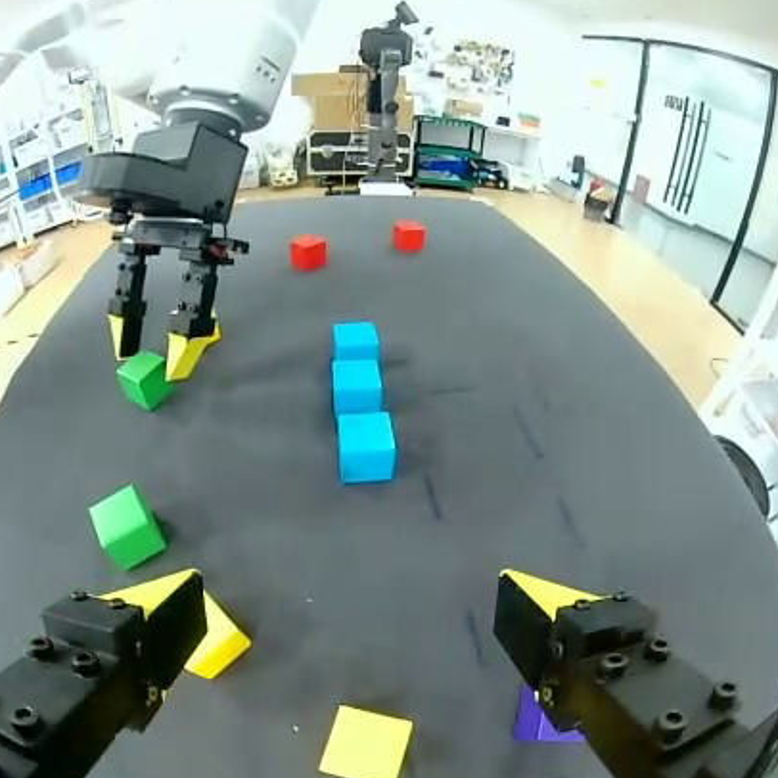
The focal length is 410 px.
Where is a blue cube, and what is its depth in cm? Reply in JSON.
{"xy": [366, 437], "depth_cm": 22.6}
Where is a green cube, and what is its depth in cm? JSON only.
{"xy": [125, 526], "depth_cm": 17.9}
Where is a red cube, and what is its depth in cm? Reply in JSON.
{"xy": [307, 251], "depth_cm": 40.8}
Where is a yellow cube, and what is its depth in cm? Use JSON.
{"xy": [366, 744], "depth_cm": 12.0}
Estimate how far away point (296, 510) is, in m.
0.226
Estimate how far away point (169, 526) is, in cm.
21.4
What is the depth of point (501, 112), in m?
3.269
